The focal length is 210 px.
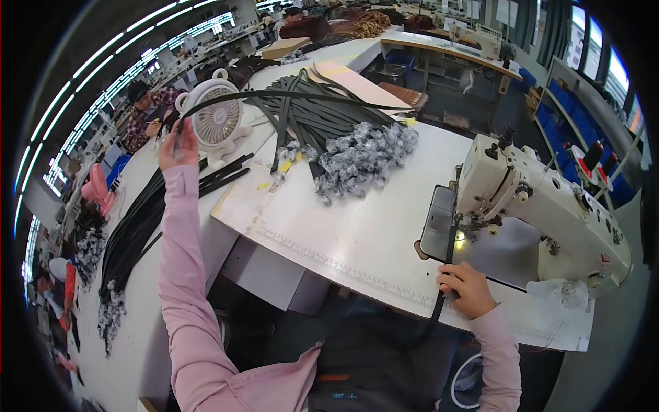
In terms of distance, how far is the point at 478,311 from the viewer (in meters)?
0.280

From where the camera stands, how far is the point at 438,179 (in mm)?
466

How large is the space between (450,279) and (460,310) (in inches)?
2.45

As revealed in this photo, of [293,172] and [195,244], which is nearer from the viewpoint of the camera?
[195,244]

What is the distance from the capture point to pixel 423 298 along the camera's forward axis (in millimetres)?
343

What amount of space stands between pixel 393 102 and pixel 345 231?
0.513m

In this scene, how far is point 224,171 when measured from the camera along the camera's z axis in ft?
1.822

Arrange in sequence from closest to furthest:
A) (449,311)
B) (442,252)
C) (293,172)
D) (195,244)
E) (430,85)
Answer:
(195,244)
(449,311)
(442,252)
(293,172)
(430,85)

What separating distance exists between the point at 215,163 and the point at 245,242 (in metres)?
0.311

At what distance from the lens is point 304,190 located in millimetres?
490

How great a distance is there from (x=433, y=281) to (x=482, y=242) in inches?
5.80

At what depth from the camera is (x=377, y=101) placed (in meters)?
0.644

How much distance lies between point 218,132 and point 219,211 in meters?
0.246

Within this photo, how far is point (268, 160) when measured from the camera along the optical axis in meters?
0.561

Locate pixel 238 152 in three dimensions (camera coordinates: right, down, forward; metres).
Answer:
(-0.323, -0.206, 0.611)

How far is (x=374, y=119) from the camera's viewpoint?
51.2 cm

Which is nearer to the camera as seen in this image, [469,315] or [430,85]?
[469,315]

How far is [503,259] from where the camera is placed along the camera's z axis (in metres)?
0.366

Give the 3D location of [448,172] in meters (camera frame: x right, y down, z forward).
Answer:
(0.281, -0.109, 0.473)

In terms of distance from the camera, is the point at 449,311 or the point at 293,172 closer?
the point at 449,311

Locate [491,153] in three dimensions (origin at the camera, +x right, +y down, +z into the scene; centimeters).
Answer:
(20.3, -8.1, 21.3)

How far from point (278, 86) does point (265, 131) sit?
0.326 metres

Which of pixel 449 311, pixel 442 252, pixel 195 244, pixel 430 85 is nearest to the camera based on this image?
pixel 195 244
